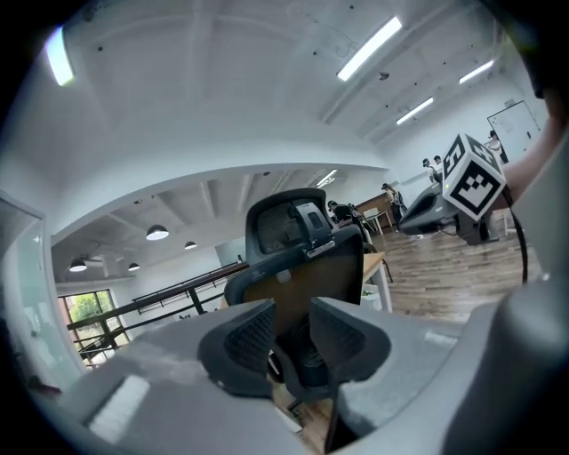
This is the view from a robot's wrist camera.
Q: Please tell me the depth of the surface at x=237, y=143 as seen from the camera. Report lengths in feet.
A: 5.4 ft.
Q: Please tell me the depth of the surface at x=329, y=109 as seen from the camera. Report lengths in feet.
A: 7.5 ft.
Q: Please tell me the depth of the surface at x=293, y=222 as seen from the camera. Report lengths in feet.
A: 1.2 ft.
Q: Please tell me the depth of the surface at x=284, y=313 as seen from the camera. Report lengths in feet.
A: 1.2 ft.
